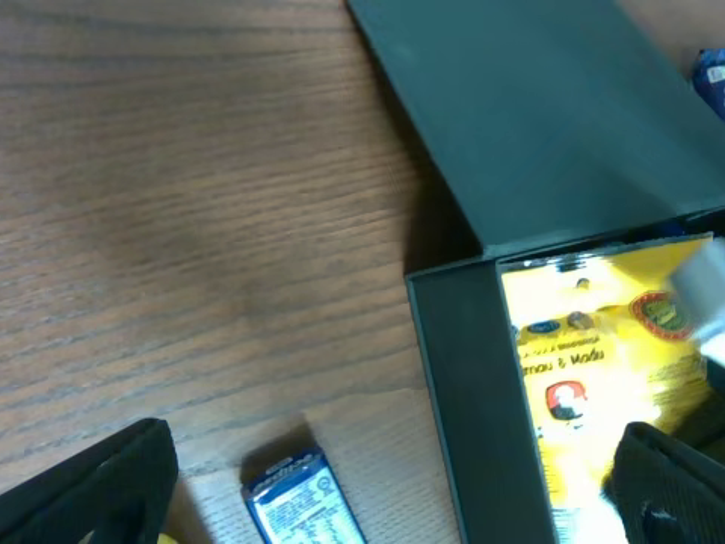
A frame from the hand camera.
Operator: How far should I advance the hand so its fingertips are level with the blue chocolate bar @ (298,505)?
Options: 77 millimetres | 139 millimetres | 252 millimetres
Robot: 77 millimetres
Operator: How much should the claw move across and up or down to aim at the dark blue packet @ (713,77)?
Options: left: 237 millimetres and down: 44 millimetres | left: 237 millimetres and up: 44 millimetres | right: 237 millimetres and down: 44 millimetres | right: 237 millimetres and up: 44 millimetres
Robot: right: 237 millimetres and up: 44 millimetres
Operator: Tell me the along-axis distance from the gripper's tips to the lid @ (579,144).
Options: 111 millimetres | 180 millimetres | 474 millimetres | 292 millimetres
Robot: 180 millimetres
Operator: You're looking through the wrist camera. How would you move to aim straight at the blue chocolate bar @ (298,505)?
Options: left: 40 millimetres and down: 114 millimetres | right: 40 millimetres and down: 114 millimetres | right: 40 millimetres and up: 114 millimetres | left: 40 millimetres and up: 114 millimetres
Robot: left: 40 millimetres and down: 114 millimetres
Operator: Must the end effector translate rightward to align with the lid @ (579,144)?
Options: No | Yes
Robot: Yes
Operator: What's the depth of the dark blue packet @ (713,77) in this frame?
Options: 591 millimetres | 356 millimetres
Robot: 356 millimetres
